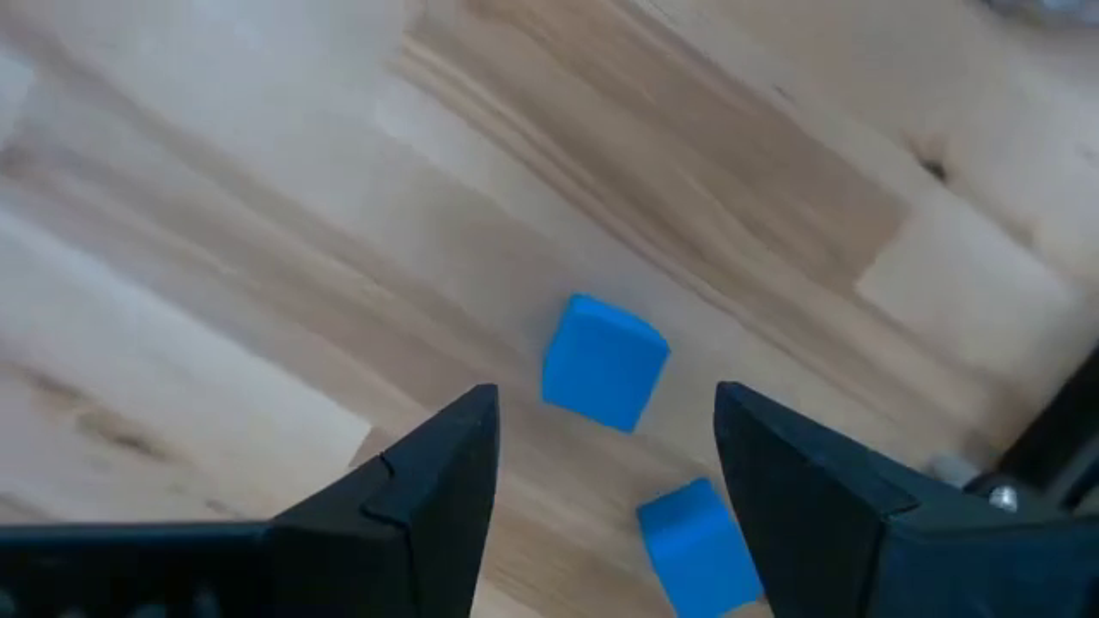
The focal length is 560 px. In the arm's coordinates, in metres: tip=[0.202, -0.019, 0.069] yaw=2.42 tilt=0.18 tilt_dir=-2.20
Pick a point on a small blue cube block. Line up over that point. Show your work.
Small blue cube block: pixel (608, 351)
Going straight down, the gripper lands at: (599, 334)
Gap right in the image ≈ 0.002 m
Gap up in the image ≈ -0.006 m
Image right, in the arm's axes = (cos(yaw), sin(yaw)) = (cos(2.42), sin(2.42)) = (-0.751, 0.661)
Image up, in the arm's axes = (-sin(yaw), cos(yaw)) = (-0.661, -0.751)
Move = gap right × image right + gap up × image up = 0.002 × (-0.751, 0.661) + (-0.006) × (-0.661, -0.751) = (0.002, 0.006) m
Target = tip + move = (0.202, -0.019) + (0.002, 0.006) = (0.204, -0.013) m
Length of the move = √(0.002² + 0.006²) = 0.006 m
Lined up already (within 0.02 m)? 0.006 < 0.02, so yes
